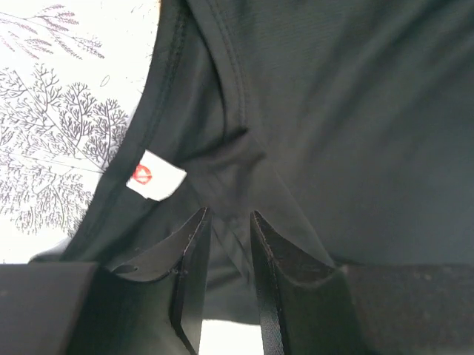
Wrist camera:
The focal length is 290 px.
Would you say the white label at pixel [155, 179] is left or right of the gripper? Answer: Left
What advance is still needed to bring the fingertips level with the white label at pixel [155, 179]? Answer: Approx. 25 millimetres
